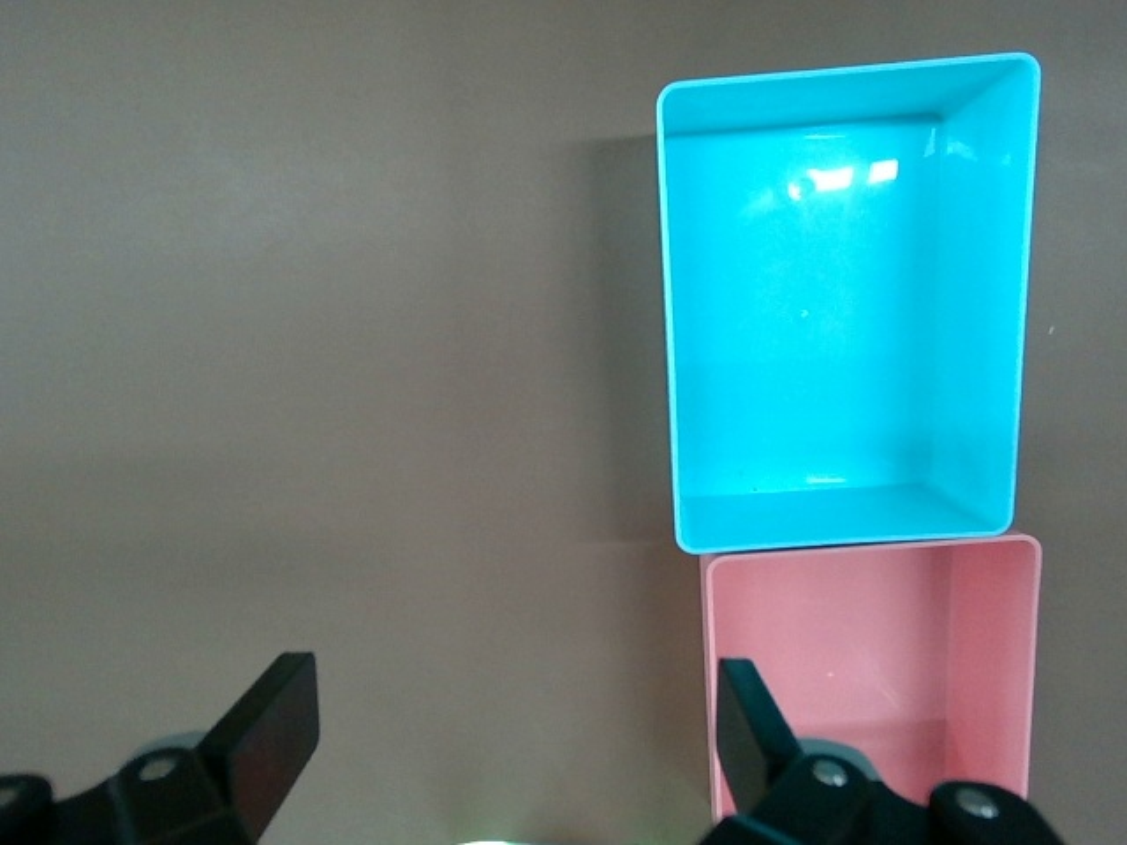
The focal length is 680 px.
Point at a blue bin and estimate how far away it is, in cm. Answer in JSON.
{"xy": [847, 206], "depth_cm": 54.0}
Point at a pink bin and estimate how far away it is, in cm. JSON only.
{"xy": [890, 652], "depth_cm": 61.3}
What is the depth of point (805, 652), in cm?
61.5
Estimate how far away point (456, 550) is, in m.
0.61
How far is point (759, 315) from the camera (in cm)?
56.1
